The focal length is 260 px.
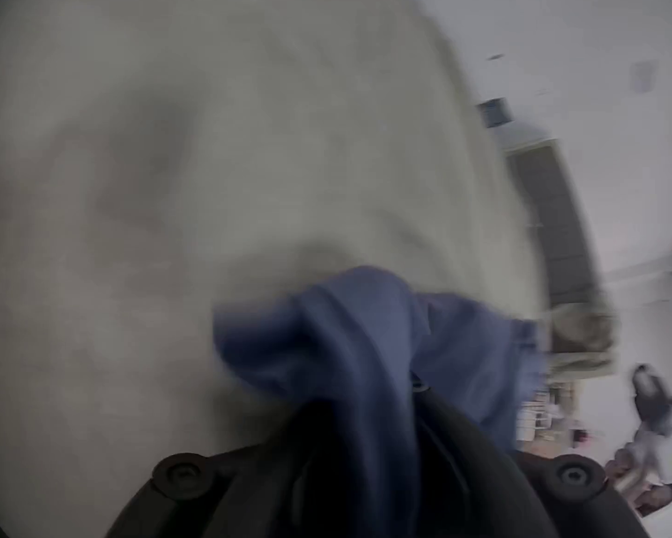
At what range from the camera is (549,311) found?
0.809m

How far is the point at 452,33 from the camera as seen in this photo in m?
0.661

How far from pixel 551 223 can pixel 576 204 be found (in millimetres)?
170

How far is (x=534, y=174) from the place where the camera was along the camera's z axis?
1002mm

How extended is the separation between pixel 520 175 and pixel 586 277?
24.33 inches

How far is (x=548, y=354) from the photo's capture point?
0.763 m

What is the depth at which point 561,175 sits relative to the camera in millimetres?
901

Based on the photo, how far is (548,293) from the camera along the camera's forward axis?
2.780 feet

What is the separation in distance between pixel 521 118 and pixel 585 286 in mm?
898

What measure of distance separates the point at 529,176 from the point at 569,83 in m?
0.543

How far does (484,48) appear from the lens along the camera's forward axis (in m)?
0.683

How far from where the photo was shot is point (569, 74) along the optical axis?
624 mm

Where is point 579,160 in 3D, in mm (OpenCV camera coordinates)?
(1540, -691, 1092)

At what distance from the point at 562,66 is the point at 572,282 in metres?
0.976

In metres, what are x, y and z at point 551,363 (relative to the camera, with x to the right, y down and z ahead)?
(0.815, 0.389, 0.744)

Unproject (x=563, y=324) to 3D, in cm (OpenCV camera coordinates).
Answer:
(87.7, 23.9, 75.6)

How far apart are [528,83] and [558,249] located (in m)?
0.782

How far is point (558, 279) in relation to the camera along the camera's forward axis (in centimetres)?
82.9
